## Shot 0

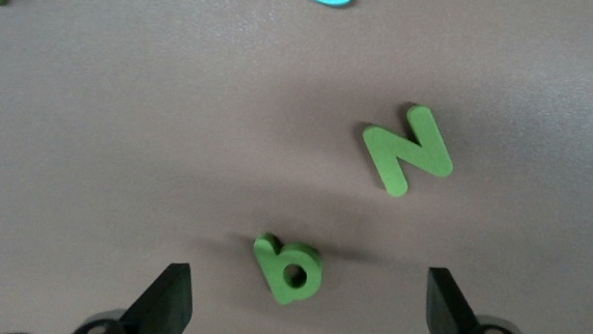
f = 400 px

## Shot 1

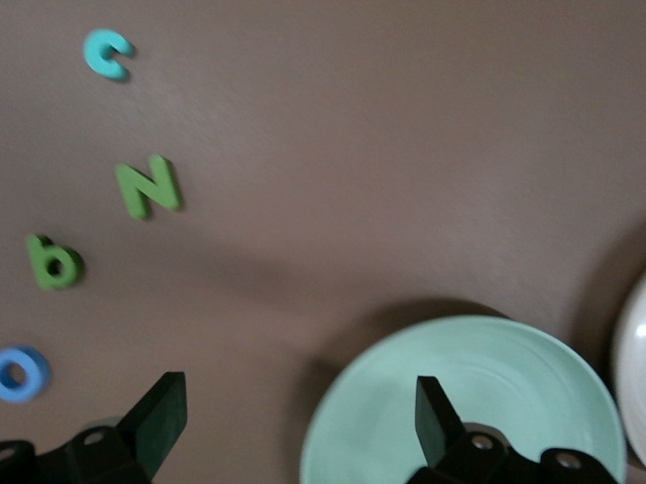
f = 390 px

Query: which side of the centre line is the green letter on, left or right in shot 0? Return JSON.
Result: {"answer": "right"}
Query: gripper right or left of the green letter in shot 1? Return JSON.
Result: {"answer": "right"}
